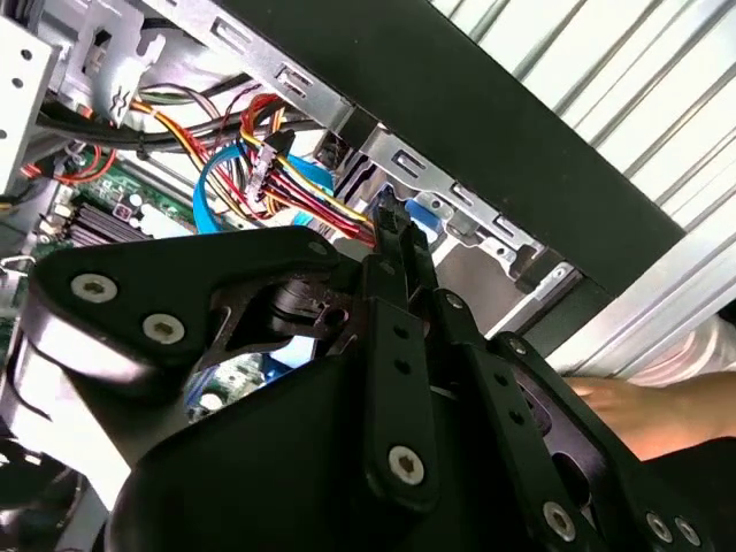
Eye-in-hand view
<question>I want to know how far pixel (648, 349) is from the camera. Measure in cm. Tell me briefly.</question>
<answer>Close to 44 centimetres.</answer>
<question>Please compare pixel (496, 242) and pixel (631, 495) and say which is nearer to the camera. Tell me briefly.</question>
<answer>Pixel (631, 495) is closest.</answer>
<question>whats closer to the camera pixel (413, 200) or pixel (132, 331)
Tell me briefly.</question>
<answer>Pixel (132, 331), by the look of it.</answer>
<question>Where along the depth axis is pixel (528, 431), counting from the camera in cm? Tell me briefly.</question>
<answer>Around 8 centimetres.</answer>
